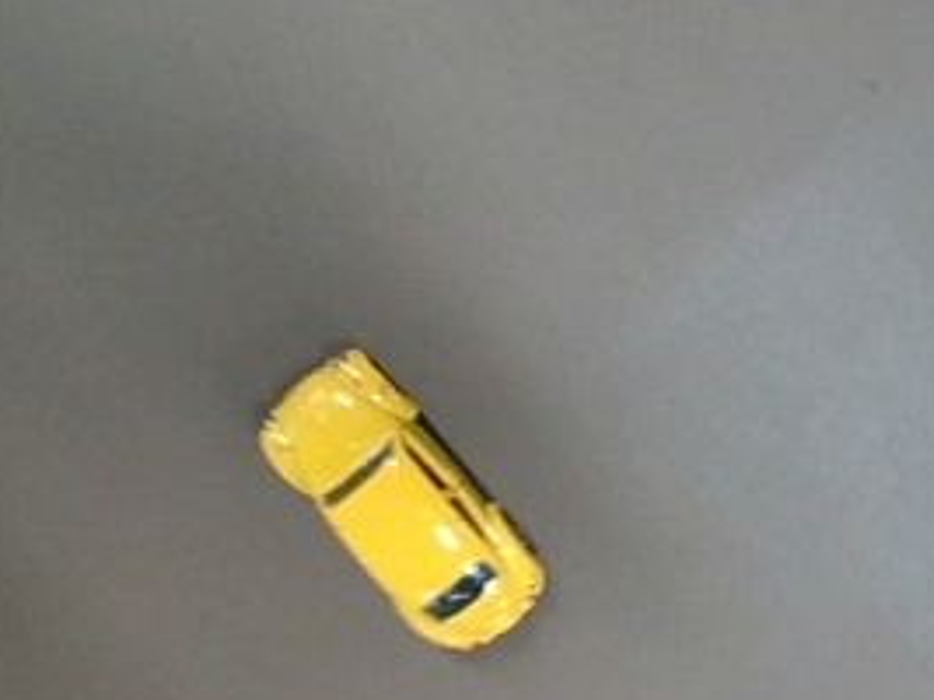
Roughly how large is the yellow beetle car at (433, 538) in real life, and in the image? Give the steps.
Physical span: about 10.2 cm
Endpoints: (296, 382), (508, 624)
Span in the image = sqrt((508 - 296)^2 + (624 - 382)^2) = 322 px
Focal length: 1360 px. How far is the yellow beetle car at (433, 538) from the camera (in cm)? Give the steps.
Distance from the camera = focal length * physical span / span in the image = 1360 * 10.2 / 322 = 43.1 cm
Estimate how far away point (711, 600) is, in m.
0.469
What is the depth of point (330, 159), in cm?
46.2
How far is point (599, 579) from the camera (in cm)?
47.1
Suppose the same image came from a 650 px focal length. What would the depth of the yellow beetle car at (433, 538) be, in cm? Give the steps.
Distance from the camera = focal length * physical span / span in the image = 650 * 10.2 / 322 = 20.6 cm
